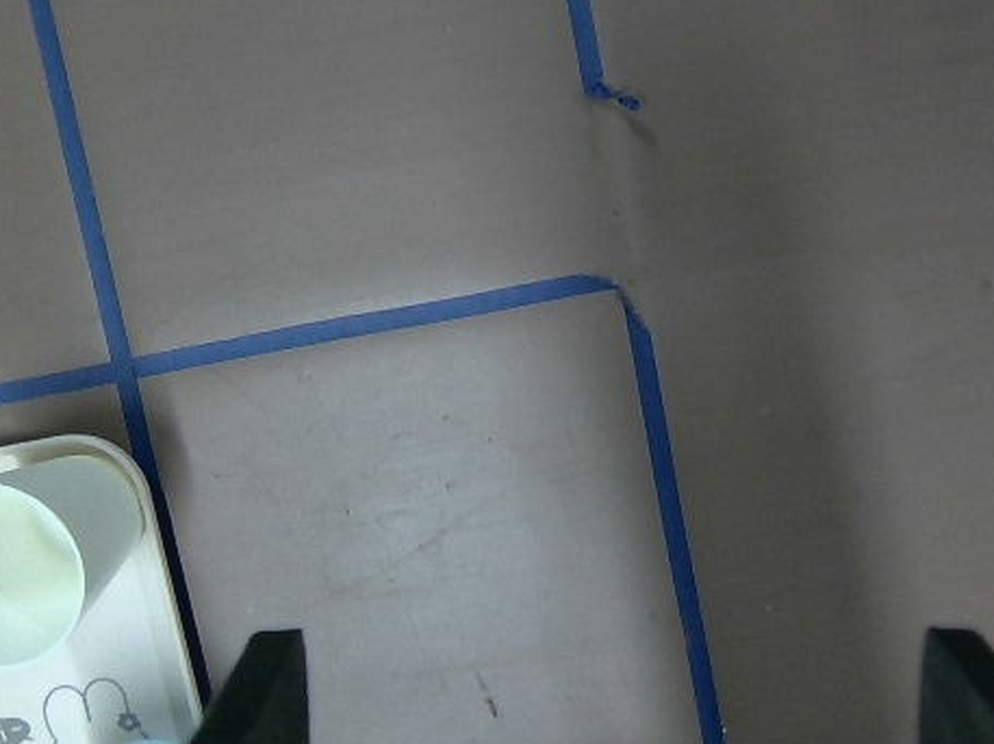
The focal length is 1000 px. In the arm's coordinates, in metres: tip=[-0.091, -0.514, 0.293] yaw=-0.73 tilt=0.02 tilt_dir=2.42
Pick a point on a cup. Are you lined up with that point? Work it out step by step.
Cup: at (11, 554)
Going straight down, the gripper lands at: (587, 346)
Offset right in the picture ≈ -0.255 m
Offset up in the picture ≈ -0.086 m
Picture right, in the arm's axes = (cos(yaw), sin(yaw)) = (cos(-0.73), sin(-0.73)) = (0.745, -0.667)
Picture up, in the arm's axes = (-sin(yaw), cos(yaw)) = (0.667, 0.745)
Move = offset right × picture right + offset up × picture up = -0.255 × (0.745, -0.667) + (-0.086) × (0.667, 0.745) = (-0.247, 0.106) m
Goal = tip + move = (-0.091, -0.514) + (-0.247, 0.106) = (-0.338, -0.408) m
Length of the move = √((-0.247)² + 0.106²) = 0.269 m
Lined up (within 0.02 m)? 0.269 ≥ 0.02, so no
